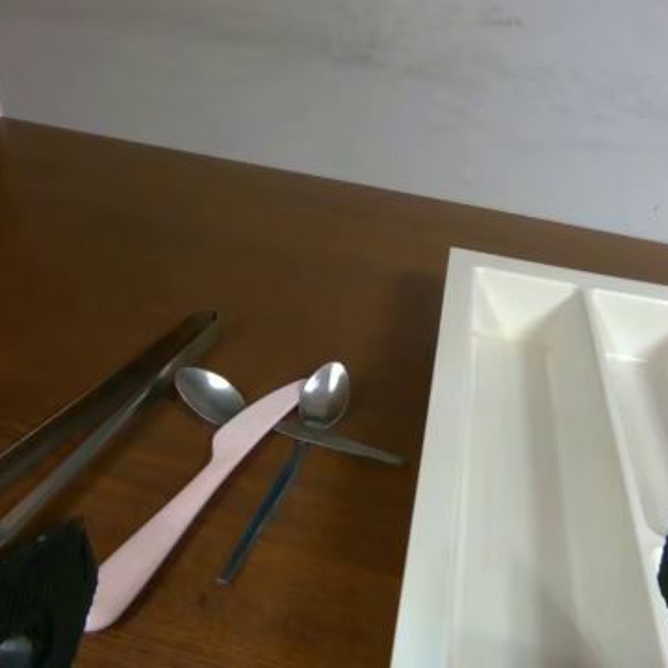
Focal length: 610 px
Prompt: Am I closer to the spoon at (325,396) or to the pale pink utensil at (127,568)?
Response: The pale pink utensil

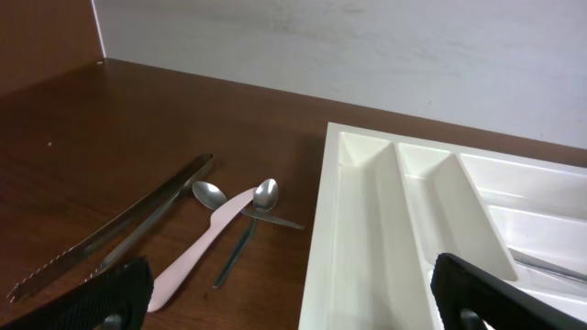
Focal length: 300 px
Prompt: Am I closer to the spoon at (268,192) or to the pink knife at (168,280)?
Response: The pink knife

